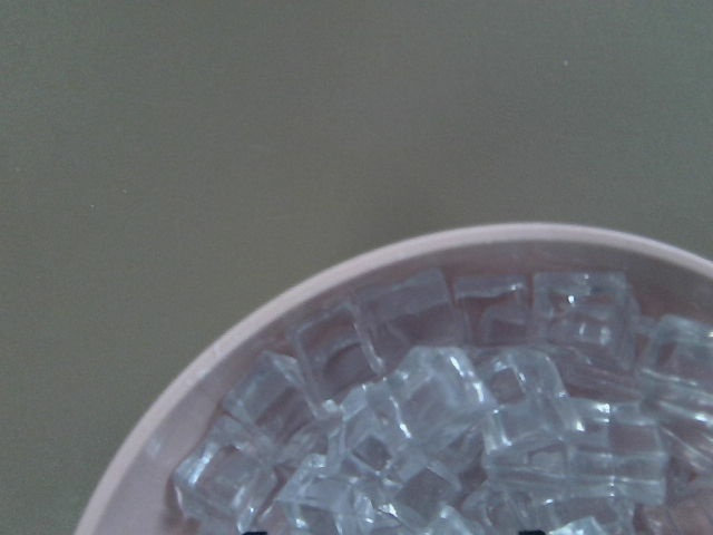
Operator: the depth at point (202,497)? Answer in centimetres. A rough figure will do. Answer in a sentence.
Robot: In this image, the depth of point (202,497) is roughly 16 cm.
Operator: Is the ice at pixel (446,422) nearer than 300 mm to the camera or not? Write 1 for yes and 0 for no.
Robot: 1
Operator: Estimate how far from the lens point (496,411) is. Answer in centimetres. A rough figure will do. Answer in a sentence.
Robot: Seen from the camera, point (496,411) lies at a depth of 16 cm.
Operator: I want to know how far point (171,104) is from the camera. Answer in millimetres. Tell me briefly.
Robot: Point (171,104) is at a depth of 205 mm.
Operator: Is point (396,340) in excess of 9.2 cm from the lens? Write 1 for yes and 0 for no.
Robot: 1
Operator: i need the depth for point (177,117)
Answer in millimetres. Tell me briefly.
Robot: In camera coordinates, point (177,117) has a depth of 206 mm.
